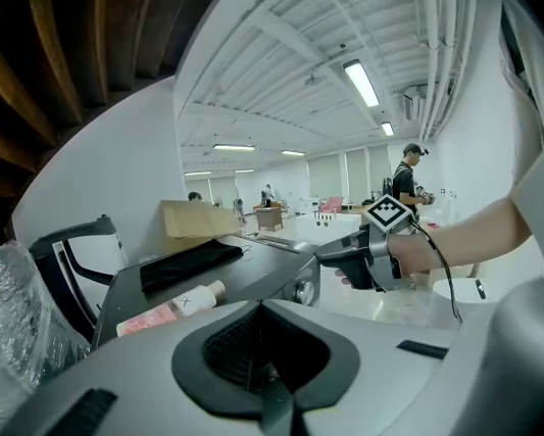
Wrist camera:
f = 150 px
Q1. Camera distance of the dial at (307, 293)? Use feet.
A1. Approximately 1.3 ft.

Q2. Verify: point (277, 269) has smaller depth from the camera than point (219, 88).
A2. Yes.

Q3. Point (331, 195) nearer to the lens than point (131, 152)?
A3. No.

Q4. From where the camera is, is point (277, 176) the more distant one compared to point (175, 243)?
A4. Yes.

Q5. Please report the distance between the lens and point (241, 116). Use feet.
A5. Approximately 8.2 ft.

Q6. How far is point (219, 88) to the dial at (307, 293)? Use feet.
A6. Approximately 8.2 ft.

